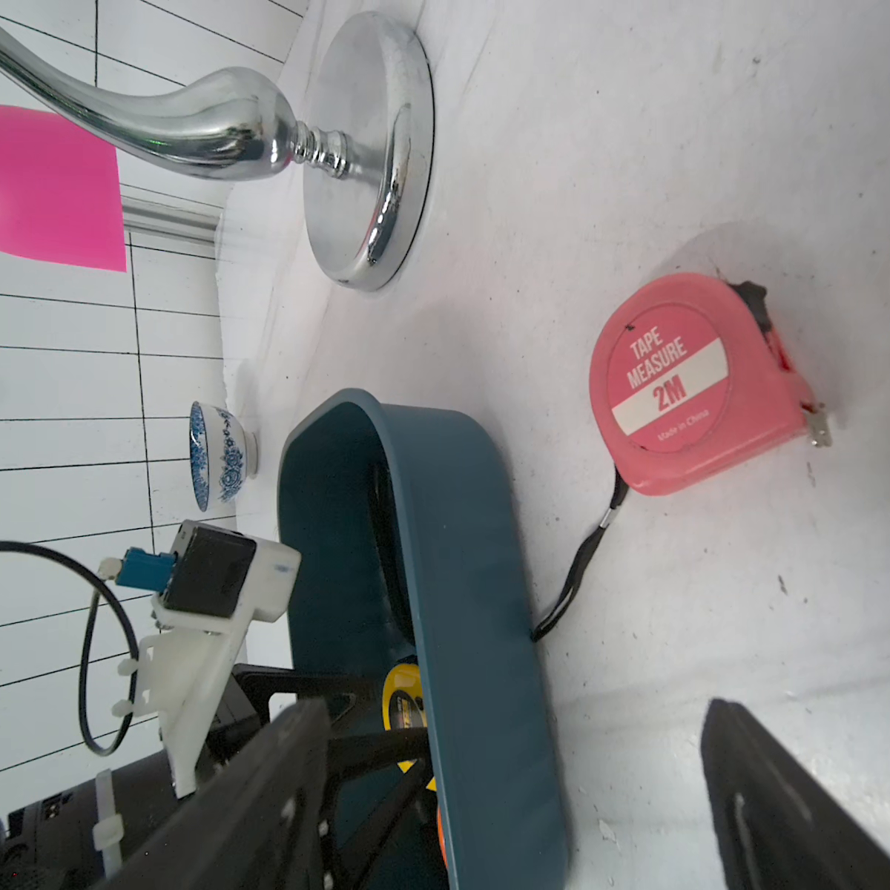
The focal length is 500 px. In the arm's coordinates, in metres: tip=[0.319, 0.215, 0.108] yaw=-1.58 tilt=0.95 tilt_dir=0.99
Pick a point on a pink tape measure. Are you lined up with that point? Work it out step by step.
Pink tape measure: pixel (704, 397)
Where the gripper would land if lowered straight down: (745, 619)
Offset right in the picture ≈ -0.003 m
Offset up in the picture ≈ 0.064 m
Picture right, in the arm's axes = (cos(yaw), sin(yaw)) = (cos(-1.58), sin(-1.58)) = (-0.009, -1.000)
Picture up, in the arm's axes = (-sin(yaw), cos(yaw)) = (1.000, -0.009)
Move = offset right × picture right + offset up × picture up = -0.003 × (-0.009, -1.000) + 0.064 × (1.000, -0.009) = (0.064, 0.002) m
Target = tip + move = (0.319, 0.215) + (0.064, 0.002) = (0.383, 0.217) m
Length of the move = √(0.064² + 0.002²) = 0.064 m
Lined up (within 0.02 m)? 0.064 ≥ 0.02, so no
